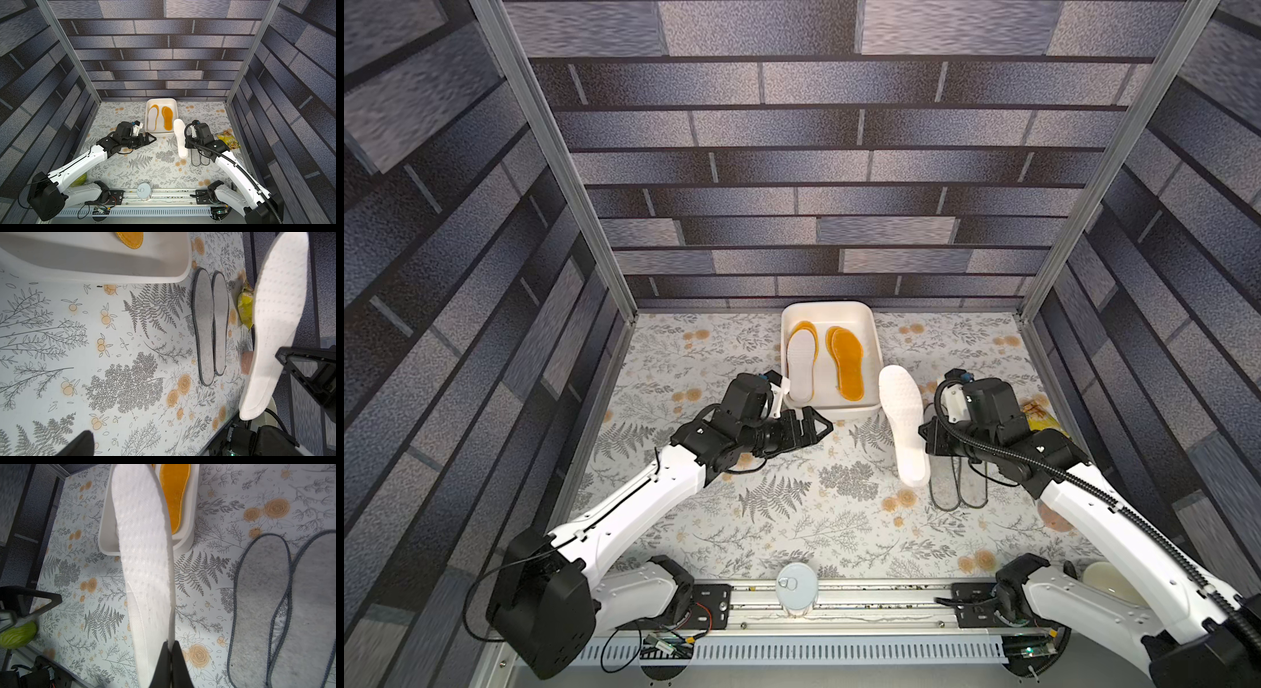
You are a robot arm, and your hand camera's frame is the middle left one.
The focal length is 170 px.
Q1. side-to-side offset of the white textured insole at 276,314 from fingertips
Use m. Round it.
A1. right 0.11 meters

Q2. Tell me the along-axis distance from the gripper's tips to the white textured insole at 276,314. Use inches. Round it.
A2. 5 inches

